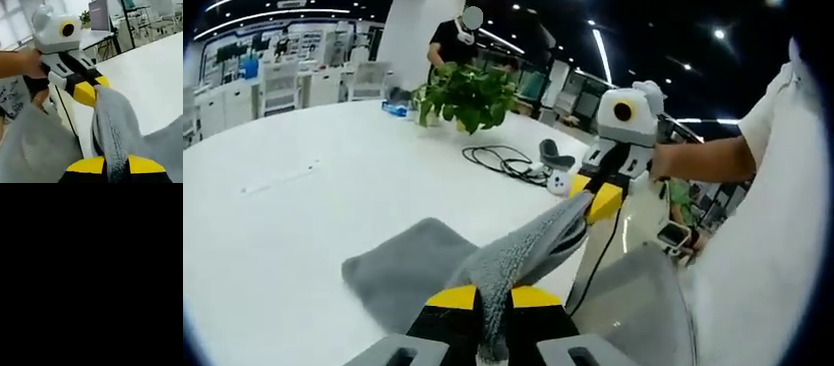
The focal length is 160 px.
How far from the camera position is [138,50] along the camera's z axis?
914 millimetres

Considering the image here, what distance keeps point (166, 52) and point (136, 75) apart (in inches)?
10.06

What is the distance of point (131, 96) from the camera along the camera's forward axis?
52.6 centimetres

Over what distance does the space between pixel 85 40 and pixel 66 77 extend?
86.3cm

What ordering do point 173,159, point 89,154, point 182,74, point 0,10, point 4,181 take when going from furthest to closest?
point 0,10, point 182,74, point 89,154, point 173,159, point 4,181

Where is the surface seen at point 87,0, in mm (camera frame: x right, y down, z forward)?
(-181, -2736, 4269)

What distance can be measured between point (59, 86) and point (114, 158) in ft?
0.544

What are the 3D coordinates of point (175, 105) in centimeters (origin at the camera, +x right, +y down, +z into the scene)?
(23.5, 4.0, 40.7)

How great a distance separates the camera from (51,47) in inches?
10.34

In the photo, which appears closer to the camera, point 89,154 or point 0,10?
point 89,154

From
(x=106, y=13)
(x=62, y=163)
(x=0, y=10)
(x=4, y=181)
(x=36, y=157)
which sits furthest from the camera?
(x=0, y=10)

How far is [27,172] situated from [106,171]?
239 millimetres

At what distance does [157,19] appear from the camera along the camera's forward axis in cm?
310.0

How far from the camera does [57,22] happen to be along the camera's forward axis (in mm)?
244

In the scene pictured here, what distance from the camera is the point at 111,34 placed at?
91.7 centimetres

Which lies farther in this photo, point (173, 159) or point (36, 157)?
point (36, 157)

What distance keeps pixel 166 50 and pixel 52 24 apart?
0.699 meters

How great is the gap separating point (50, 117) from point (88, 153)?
140mm

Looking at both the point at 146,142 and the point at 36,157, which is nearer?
the point at 36,157

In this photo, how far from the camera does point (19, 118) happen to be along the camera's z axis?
349 millimetres

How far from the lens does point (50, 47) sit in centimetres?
26.2

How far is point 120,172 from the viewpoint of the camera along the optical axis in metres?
0.098

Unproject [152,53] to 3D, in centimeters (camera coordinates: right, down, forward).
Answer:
(32.4, -20.7, 79.6)
